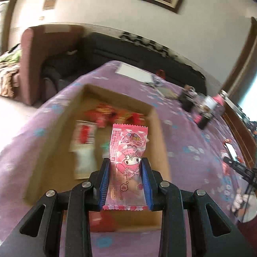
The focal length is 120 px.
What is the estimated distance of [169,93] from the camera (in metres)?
0.572

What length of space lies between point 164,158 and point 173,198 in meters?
0.165

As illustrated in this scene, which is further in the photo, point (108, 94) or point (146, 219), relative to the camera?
point (108, 94)

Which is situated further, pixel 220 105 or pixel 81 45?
pixel 81 45

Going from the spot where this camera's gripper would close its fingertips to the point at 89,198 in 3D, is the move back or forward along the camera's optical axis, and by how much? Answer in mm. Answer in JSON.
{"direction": "back", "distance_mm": 63}

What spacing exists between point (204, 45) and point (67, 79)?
1.879 metres

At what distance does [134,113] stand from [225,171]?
0.378 m

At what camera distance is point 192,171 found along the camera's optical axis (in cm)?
27.0

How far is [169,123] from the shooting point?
1.249 feet

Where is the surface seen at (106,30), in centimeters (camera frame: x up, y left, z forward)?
(138.8, 29.3, 128.7)

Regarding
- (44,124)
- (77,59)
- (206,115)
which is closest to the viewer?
(44,124)

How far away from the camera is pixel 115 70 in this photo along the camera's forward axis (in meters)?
0.537

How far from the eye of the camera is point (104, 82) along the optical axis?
0.406m

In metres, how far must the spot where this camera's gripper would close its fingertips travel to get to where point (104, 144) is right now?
0.107

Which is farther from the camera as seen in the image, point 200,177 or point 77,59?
point 77,59

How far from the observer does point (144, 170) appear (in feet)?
0.325

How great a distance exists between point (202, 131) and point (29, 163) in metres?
0.556

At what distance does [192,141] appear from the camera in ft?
1.195

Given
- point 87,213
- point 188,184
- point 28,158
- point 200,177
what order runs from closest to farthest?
point 87,213, point 28,158, point 188,184, point 200,177

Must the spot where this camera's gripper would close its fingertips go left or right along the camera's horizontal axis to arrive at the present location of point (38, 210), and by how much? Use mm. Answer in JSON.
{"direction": "left", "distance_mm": 49}

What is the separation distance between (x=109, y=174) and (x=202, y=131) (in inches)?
18.29

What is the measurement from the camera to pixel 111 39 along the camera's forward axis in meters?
1.268

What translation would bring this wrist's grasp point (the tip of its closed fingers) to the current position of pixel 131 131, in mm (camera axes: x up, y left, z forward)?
(33, -7, 10)

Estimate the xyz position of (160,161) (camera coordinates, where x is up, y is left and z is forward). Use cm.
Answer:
(-6.4, -6.3, 22.7)

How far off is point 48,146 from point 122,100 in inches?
8.87

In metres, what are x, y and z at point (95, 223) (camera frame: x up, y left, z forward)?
(-0.106, 0.036, 0.101)

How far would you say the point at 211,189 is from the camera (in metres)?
0.247
